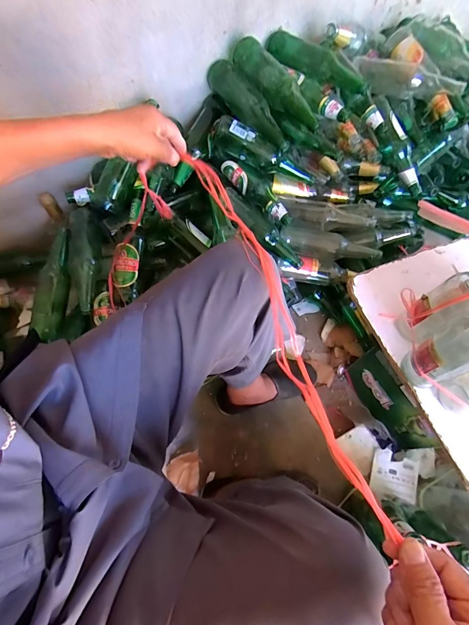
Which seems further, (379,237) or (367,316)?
(379,237)

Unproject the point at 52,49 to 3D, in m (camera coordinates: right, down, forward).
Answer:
(-0.337, -0.486, 0.596)

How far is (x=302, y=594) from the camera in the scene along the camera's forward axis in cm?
28.1

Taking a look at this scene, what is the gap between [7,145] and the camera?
0.35 metres

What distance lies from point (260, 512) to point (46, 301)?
0.66m

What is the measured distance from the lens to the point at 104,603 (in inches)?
12.20

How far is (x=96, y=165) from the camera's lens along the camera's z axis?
794 millimetres

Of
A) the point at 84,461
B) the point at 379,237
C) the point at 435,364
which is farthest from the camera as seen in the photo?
the point at 379,237

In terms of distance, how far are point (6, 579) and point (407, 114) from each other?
1.09 m

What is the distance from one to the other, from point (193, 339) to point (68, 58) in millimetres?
627

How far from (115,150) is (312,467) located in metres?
0.73

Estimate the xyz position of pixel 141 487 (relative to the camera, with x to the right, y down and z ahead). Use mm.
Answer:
(-108, 204, 375)

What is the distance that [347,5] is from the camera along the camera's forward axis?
31.06 inches

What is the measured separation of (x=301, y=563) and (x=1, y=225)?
925 millimetres

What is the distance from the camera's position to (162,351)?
15.96 inches

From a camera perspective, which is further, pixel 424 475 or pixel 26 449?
pixel 424 475

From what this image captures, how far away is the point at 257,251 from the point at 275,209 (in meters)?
0.38

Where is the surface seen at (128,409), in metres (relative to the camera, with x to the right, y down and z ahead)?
(-0.130, 0.119, 0.396)

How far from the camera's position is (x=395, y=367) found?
1.897 ft

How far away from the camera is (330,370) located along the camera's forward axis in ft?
2.77

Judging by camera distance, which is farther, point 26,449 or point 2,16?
point 2,16

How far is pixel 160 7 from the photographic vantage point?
0.62 meters

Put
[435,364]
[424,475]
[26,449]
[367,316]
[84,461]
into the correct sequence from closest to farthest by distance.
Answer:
[26,449] → [84,461] → [435,364] → [367,316] → [424,475]
